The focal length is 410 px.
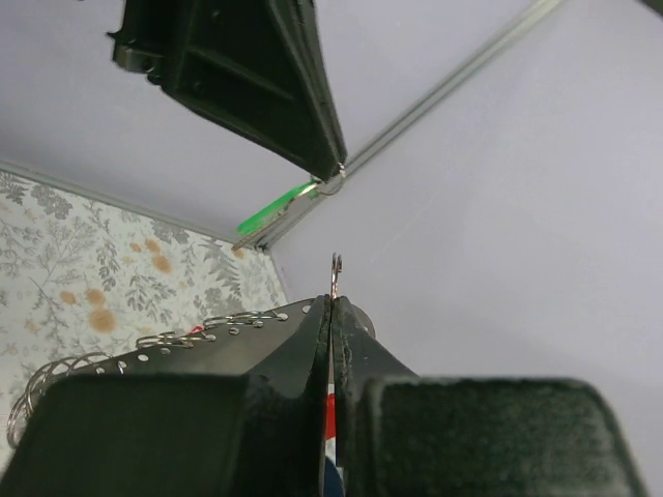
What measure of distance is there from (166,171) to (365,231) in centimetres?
44.8

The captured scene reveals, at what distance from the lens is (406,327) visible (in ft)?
2.78

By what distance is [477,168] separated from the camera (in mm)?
836

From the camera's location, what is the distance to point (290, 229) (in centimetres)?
108.9

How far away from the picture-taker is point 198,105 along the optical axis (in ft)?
0.60

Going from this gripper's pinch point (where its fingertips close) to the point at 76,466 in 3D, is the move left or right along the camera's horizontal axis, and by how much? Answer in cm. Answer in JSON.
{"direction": "left", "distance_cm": 1.9}

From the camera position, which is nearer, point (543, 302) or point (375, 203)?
point (543, 302)

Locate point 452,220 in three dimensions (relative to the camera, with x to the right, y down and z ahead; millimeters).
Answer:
(243, -69, 842)

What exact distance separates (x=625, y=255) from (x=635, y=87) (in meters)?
0.30

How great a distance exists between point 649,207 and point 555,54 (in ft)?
1.17

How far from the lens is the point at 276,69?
6.72 inches

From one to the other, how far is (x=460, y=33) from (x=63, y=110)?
739 mm

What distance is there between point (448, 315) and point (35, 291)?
0.68 m

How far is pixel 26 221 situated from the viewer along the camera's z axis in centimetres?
58.2

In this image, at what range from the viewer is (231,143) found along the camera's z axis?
2.682 feet

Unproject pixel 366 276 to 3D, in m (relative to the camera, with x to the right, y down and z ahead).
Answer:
(0.071, 0.054, 0.927)

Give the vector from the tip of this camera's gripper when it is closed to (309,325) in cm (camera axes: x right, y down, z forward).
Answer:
(-0.6, 0.1, -3.7)

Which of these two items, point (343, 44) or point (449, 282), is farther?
point (449, 282)

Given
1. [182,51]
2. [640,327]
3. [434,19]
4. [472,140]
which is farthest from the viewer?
[472,140]

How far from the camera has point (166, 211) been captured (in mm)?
847

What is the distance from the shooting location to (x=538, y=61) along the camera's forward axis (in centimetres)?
81.3

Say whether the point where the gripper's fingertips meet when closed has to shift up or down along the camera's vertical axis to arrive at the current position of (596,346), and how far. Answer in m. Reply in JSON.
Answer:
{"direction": "down", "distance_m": 0.134}

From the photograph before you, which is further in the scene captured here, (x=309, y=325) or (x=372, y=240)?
(x=372, y=240)

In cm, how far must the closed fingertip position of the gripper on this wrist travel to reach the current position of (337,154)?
6.7

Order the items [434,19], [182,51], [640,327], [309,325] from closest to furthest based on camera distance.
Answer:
[309,325] → [182,51] → [640,327] → [434,19]

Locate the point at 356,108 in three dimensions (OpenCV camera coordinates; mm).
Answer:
(46, -310, 864)

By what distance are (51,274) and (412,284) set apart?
63.7cm
